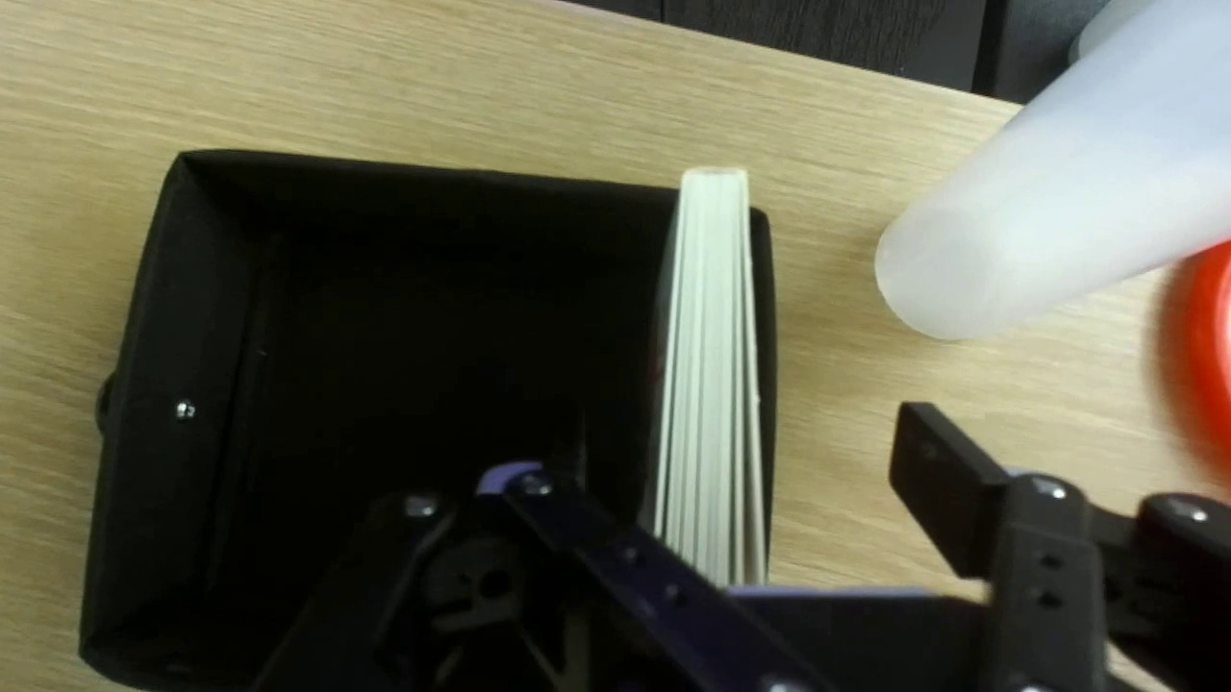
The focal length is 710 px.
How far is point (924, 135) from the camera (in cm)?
27.1
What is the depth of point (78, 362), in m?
0.251
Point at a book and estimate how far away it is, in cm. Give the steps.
Pixel: (711, 384)
Edges: (663, 379), (758, 375)
Span in pixels = sqrt((758 - 663)^2 + (379 - 375)^2) = 95 px
Real span: about 1.9 cm
Depth = focal length * real span / span in pixels = 710 * 1.9 / 95 = 14.2 cm
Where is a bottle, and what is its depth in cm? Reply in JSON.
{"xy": [1067, 183], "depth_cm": 16.1}
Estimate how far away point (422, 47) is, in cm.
27.2
